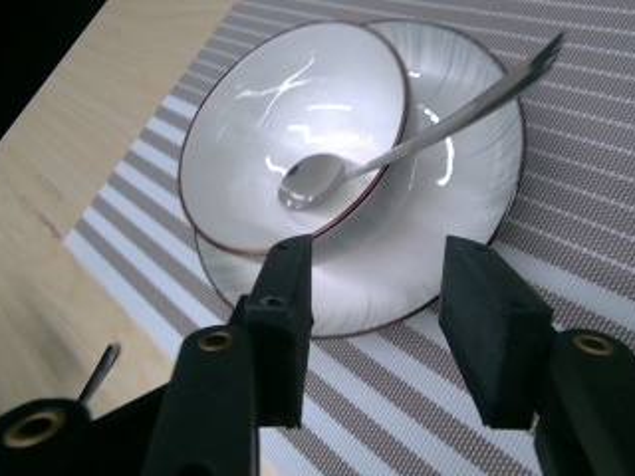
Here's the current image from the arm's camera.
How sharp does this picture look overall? It looks a little soft and grainy, though the main objects are still easy to make out.
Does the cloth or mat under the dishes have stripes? Yes, it has grey and white stripes.
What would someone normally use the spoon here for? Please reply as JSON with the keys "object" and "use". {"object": "spoon", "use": "scooping, stirring and eating food"}
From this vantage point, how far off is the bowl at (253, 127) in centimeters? Around 22.6 cm.
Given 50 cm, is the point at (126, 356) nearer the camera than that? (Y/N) Y.
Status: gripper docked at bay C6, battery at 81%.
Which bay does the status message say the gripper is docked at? Bay C6
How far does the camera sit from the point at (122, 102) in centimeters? Around 39.7 cm.
